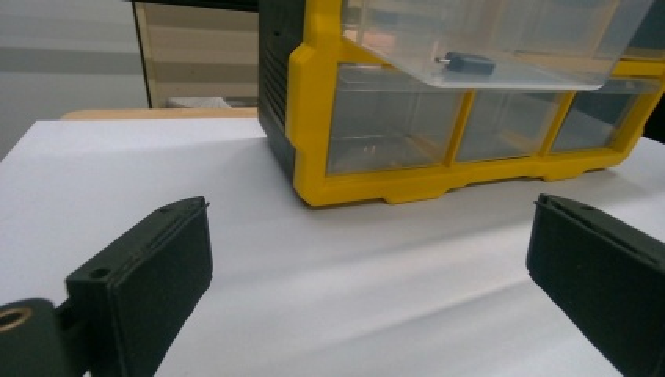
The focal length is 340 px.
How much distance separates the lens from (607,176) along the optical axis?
1.252 feet

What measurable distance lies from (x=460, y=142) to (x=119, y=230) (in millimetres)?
262

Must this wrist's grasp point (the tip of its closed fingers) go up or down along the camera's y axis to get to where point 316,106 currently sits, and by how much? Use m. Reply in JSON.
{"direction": "up", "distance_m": 0.057}

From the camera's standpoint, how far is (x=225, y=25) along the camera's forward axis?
1247mm

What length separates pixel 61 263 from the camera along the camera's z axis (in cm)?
18.6

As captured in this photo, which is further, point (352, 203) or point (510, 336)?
point (352, 203)

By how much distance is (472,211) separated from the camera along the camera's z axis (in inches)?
11.16

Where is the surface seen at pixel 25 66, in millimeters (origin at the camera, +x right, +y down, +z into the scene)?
(-969, -384, 1067)

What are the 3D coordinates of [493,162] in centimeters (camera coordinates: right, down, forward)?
(14.8, -2.4, 31.3)

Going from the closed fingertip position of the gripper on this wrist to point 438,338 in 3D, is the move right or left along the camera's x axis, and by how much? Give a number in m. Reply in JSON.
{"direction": "right", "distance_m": 0.044}

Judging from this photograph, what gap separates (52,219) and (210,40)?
1.214m

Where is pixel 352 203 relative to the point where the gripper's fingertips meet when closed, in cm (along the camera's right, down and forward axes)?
(0.5, 0.4, 15.8)

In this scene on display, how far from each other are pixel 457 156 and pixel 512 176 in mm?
74

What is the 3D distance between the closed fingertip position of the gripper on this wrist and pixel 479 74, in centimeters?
8.9

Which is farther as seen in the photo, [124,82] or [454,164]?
[124,82]

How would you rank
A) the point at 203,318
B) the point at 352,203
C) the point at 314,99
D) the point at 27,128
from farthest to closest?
the point at 27,128 → the point at 352,203 → the point at 314,99 → the point at 203,318

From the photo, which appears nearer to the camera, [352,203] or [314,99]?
[314,99]

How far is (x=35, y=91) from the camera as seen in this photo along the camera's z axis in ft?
3.621

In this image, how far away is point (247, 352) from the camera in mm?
154

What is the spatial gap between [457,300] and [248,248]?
0.128m

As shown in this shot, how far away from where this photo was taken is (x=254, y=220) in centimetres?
23.9

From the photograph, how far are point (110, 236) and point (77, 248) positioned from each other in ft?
0.057

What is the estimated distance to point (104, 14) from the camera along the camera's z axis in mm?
1089

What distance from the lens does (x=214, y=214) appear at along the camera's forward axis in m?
0.239

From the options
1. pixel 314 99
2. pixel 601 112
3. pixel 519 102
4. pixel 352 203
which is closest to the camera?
pixel 314 99

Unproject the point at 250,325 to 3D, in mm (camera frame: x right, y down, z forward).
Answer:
(-41, 67, 166)

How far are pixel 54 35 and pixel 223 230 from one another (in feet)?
4.145
